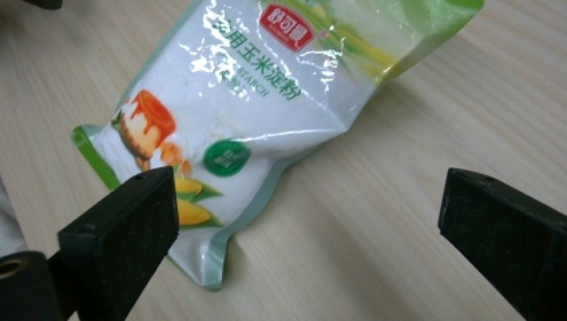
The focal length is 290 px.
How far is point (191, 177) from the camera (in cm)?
15.3
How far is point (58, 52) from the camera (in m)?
0.267
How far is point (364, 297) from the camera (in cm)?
16.0
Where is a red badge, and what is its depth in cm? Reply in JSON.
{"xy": [288, 27], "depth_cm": 16.5}
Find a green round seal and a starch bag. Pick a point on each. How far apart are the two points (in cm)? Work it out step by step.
Green round seal: at (228, 157), depth ≈ 15.7 cm
Starch bag: at (254, 114), depth ≈ 15.9 cm
Gap across the image ≈ 2.7 cm
Depth gap = 15.9 − 15.7 = 0.2 cm
Distance = √(gap across the image² + depth gap²) = √(2.7² + 0.2²) = 2.7 cm
